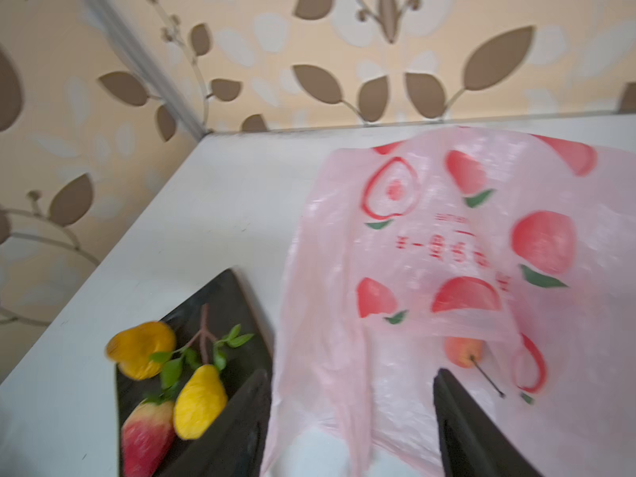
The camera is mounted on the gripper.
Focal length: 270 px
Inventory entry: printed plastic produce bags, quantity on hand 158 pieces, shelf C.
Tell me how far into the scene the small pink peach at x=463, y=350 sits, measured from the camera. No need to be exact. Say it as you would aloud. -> Two hundred fifty-one millimetres.
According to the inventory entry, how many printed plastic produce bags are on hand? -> 158 pieces
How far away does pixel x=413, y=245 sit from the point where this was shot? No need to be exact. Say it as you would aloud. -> Two hundred fifty-four millimetres.
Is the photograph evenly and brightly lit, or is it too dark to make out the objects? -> The photograph is brightly lit, and the objects can be made out clearly.
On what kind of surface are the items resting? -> A white tabletop
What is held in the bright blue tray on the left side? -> The tray is black, not blue; it holds artificial-looking fruit and vegetables.
